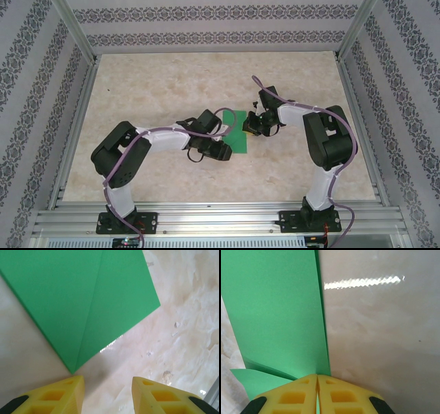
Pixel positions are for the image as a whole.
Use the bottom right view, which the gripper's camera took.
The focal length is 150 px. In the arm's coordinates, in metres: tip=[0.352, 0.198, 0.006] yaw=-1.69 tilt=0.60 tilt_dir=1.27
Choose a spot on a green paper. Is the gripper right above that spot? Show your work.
Green paper: pixel (272, 307)
Where the gripper would land: (319, 380)
Error right in the picture ≈ -0.033 m
Error up in the picture ≈ 0.042 m
Picture right, in the arm's axes = (cos(yaw), sin(yaw)) = (cos(-1.69), sin(-1.69)) = (-0.119, -0.993)
Picture up, in the arm's axes = (-sin(yaw), cos(yaw)) = (0.993, -0.119)
Move = error right × picture right + error up × picture up = -0.033 × (-0.119, -0.993) + 0.042 × (0.993, -0.119) = (0.046, 0.028) m
Goal = tip + move = (0.352, 0.198) + (0.046, 0.028) = (0.398, 0.226) m
Length of the move = √(0.046² + 0.028²) = 0.054 m
Lined up (within 0.02 m)? 0.054 ≥ 0.02, so no
